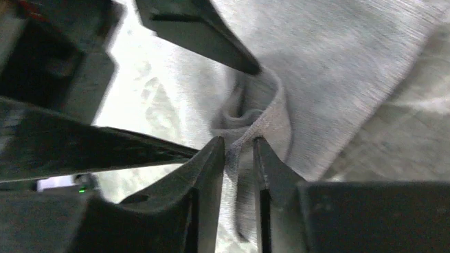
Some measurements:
**How far to the side of the end effector does the soft plain grey cloth napkin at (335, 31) lie?
[A] 0.05 meters right [B] 0.05 meters left**
A

**Looking at this photo, what's the depth of the soft plain grey cloth napkin?
[A] 0.07 meters [B] 0.01 meters [C] 0.14 meters [D] 0.03 meters**
C

